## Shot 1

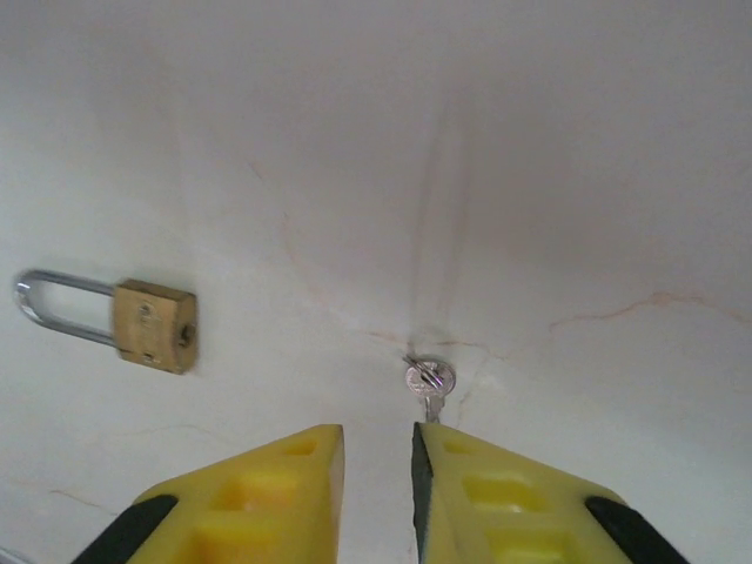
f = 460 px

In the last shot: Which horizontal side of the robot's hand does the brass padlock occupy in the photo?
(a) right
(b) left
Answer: (b) left
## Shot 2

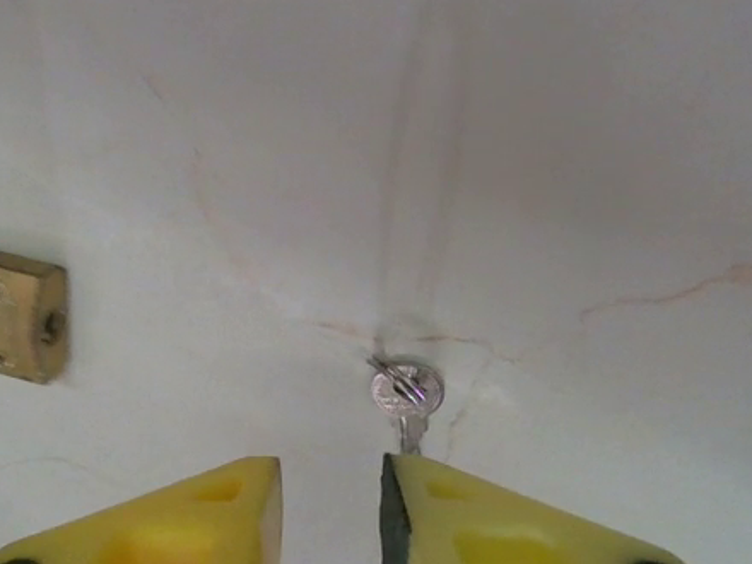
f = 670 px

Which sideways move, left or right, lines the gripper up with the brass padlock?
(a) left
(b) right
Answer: (a) left
